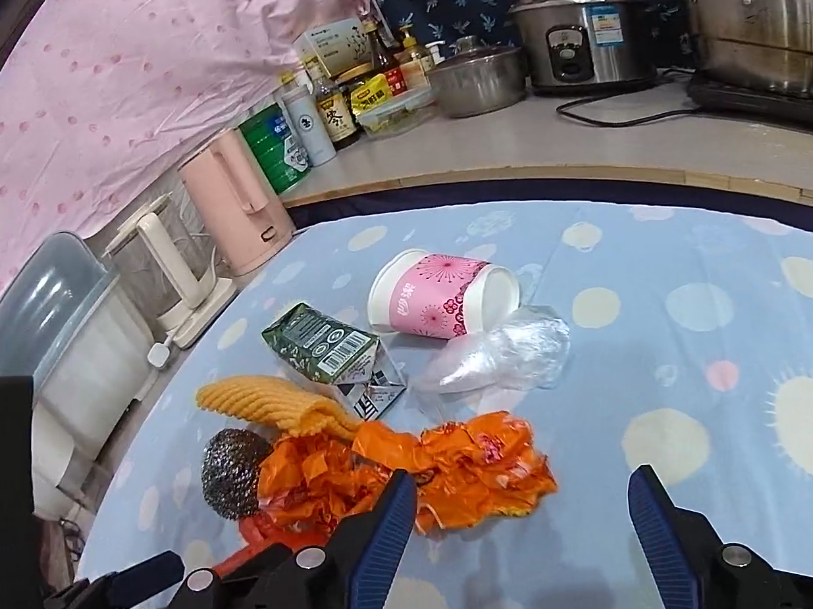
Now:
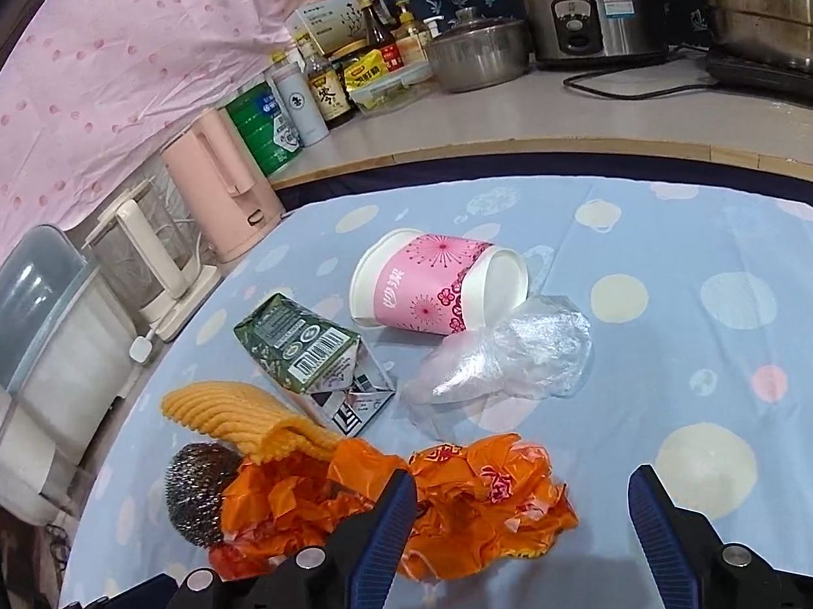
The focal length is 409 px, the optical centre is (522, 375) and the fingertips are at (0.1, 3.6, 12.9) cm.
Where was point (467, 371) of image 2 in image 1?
[467, 366]
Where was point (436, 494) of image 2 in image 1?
[442, 458]
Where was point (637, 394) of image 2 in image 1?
[609, 386]
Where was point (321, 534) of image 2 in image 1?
[345, 500]
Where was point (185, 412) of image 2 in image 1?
[223, 400]
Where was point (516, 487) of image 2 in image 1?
[505, 451]
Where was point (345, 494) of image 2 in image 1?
[365, 466]
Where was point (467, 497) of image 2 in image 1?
[467, 461]
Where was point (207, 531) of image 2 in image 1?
[239, 503]
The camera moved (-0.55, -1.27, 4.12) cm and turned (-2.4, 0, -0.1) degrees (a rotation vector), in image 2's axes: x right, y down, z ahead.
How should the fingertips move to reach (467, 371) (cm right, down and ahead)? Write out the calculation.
Same point in image 1: (467, 366)
Lens distortion: small
With the camera's turn undone = (467, 366) rotated by (2.4, 0, 0.1) degrees = (467, 349)
Disparity in y = 349 - 371 = -22 px
Pixels from centre = 349 - 375 = -26 px
Depth = (focal length * move down - pixels from centre * move ahead) / disparity = (409 * (-1.27) - (-26) * 4.12) / (-22) = (-519.43 - (-107.12)) / (-22) = -412.31 / (-22) = 18.7 cm
Right of the camera = (x - centre x) * depth / focal length = (467 - 522) * 18.7 / 409 = -2.5 cm
Down from the camera = (y - centre y) * depth / focal length = (371 - 375) * 18.7 / 409 = -0.2 cm
Offset = (right, down, depth) - fingertips = (-2.5, -0.2, 18.7) - (0.1, 3.6, 12.9) = (-2.6, -3.8, 5.8) cm
Between the fingers? no
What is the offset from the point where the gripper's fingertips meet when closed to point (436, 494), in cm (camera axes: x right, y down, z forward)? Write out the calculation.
Same point in image 1: (442, 458)
Lens distortion: small
With the camera's turn undone = (442, 458) rotated by (2.4, 0, 0.1) degrees = (442, 440)
Disparity in y = 440 - 494 = -54 px
Pixels from centre = 440 - 375 = 65 px
Depth = (focal length * move down - pixels from centre * move ahead) / disparity = (409 * (-1.27) - 65 * 4.12) / (-54) = (-519.43 - 267.8) / (-54) = -787.23 / (-54) = 14.6 cm
Right of the camera ≈ -3.2 cm
Down from the camera ≈ 4.5 cm
Offset = (right, down, depth) - fingertips = (-3.2, 4.5, 14.6) - (0.1, 3.6, 12.9) = (-3.3, 0.9, 1.7) cm
Between the fingers? maybe
